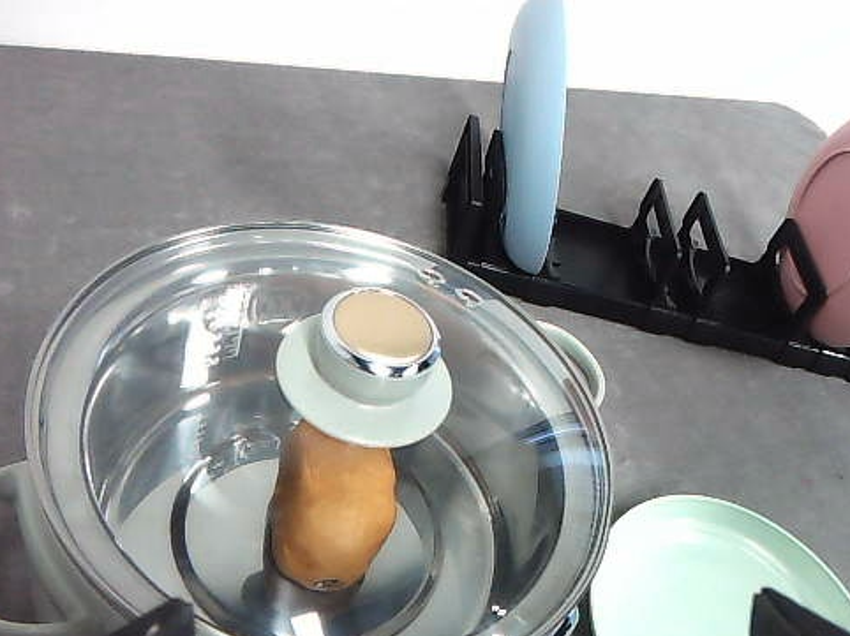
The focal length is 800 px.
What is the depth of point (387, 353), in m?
0.29
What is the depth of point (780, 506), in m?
0.61
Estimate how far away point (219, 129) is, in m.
0.67
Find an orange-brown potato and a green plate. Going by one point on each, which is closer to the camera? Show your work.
Orange-brown potato: at (334, 492), depth ≈ 35.6 cm
Green plate: at (686, 562), depth ≈ 53.8 cm
Compare the depths: 35.6 < 53.8
Closer: orange-brown potato
